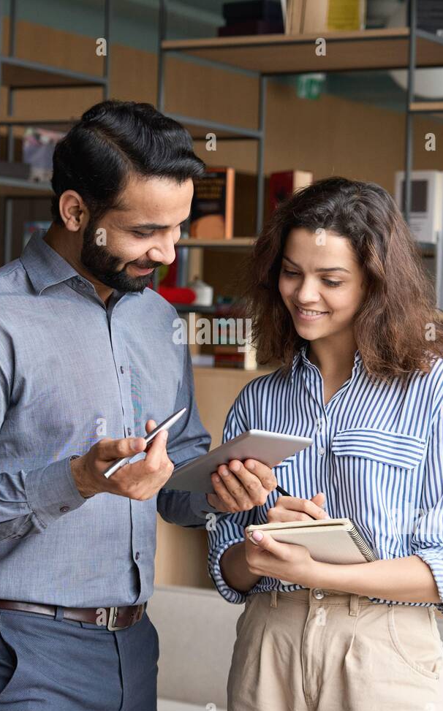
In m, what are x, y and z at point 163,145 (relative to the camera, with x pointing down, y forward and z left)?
(-0.29, 1.58, 0.08)

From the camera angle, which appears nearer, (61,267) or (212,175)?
(61,267)

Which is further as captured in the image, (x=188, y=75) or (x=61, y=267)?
(x=188, y=75)

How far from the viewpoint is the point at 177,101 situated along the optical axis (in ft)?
27.1

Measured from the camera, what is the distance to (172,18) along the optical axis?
808 cm

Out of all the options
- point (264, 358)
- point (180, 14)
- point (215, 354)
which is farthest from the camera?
point (180, 14)

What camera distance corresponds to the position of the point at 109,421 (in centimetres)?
161

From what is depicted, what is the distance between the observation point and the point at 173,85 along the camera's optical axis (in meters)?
8.18

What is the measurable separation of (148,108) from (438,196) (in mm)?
2285

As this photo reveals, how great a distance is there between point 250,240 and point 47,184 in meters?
1.09

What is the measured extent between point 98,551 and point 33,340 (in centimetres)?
31

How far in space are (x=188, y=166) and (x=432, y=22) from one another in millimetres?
2663

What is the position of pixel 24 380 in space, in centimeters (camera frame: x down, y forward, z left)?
(3, 153, 26)

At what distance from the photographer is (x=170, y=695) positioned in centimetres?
323

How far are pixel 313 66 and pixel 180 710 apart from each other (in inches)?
95.3

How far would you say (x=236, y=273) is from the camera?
1.99 meters

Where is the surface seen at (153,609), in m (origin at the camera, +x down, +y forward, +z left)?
(0.72, 3.22, 0.19)

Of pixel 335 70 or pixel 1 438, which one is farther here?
pixel 335 70

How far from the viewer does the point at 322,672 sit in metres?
1.48

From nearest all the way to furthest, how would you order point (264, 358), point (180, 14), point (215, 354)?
point (264, 358) → point (215, 354) → point (180, 14)

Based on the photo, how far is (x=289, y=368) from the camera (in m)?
1.67

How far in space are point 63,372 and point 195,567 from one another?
234 centimetres

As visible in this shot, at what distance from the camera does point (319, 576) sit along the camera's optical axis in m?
1.44
